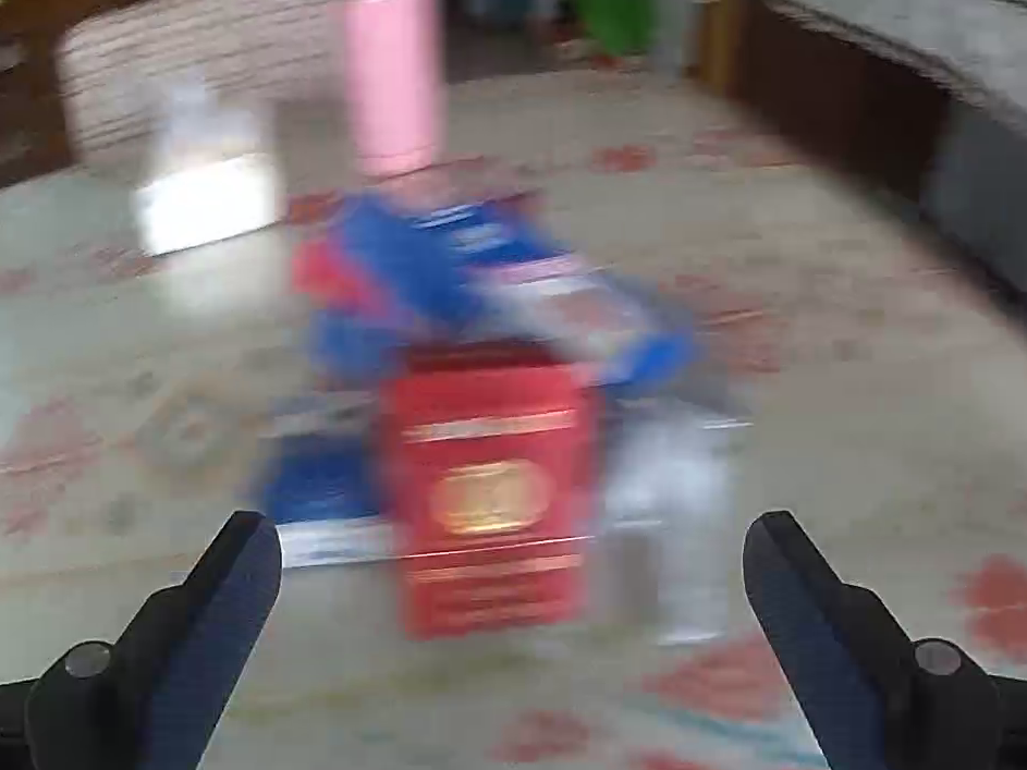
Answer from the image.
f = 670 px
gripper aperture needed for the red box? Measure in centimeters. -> Close to 5.8 cm.
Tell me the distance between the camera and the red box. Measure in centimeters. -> About 18.4 cm from the camera.
